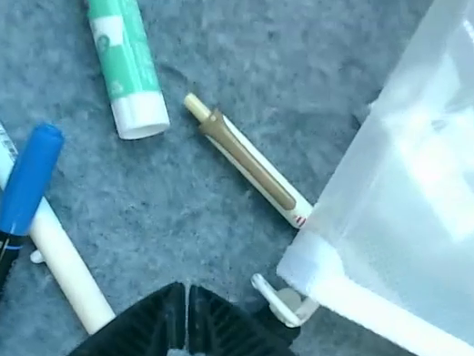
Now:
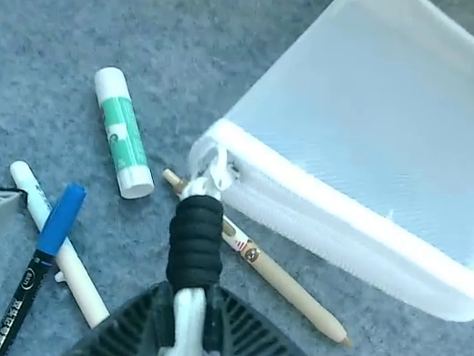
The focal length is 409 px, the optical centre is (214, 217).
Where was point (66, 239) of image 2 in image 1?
[43, 201]
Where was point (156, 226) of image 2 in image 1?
[174, 182]
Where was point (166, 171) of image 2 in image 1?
[189, 98]
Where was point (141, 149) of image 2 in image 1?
[148, 61]
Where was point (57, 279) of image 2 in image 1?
[34, 259]
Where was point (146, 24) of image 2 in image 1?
out of view
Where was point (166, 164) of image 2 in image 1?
[189, 82]
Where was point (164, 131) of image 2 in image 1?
[184, 24]
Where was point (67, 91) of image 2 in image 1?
out of view
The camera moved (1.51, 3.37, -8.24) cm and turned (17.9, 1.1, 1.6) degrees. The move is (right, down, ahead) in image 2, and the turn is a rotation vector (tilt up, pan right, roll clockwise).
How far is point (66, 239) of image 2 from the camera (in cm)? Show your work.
In image 1: (43, 201)
Lens distortion: small
With the camera's turn undone = (43, 201) rotated by (-17.9, -1.1, -1.6) degrees = (28, 337)
Parallax in y = 337 - 239 = 98 px
Pixels from centre = 337 - 217 = 120 px
Depth = (focal length * move down - pixels from centre * move ahead) / parallax = (409 * 3.37 - 120 * (-8.24)) / 98 = (1378.33 - (-988.8)) / 98 = 2367.13 / 98 = 24.2 cm
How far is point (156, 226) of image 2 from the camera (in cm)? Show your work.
In image 1: (174, 182)
Lens distortion: small
With the camera's turn undone = (174, 182) rotated by (-17.9, -1.1, -1.6) degrees = (166, 313)
Parallax in y = 313 - 226 = 87 px
Pixels from centre = 313 - 217 = 96 px
Depth = (focal length * move down - pixels from centre * move ahead) / parallax = (409 * 3.37 - 96 * (-8.24)) / 87 = (1378.33 - (-791.04)) / 87 = 2169.37 / 87 = 24.9 cm
